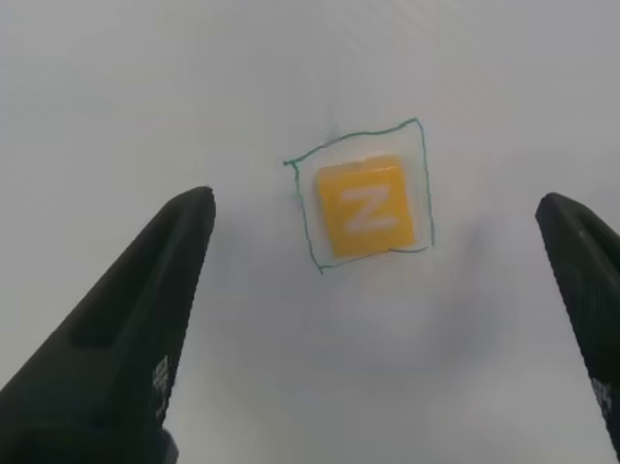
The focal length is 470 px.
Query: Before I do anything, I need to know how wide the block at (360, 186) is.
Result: Just about 3.1 centimetres.
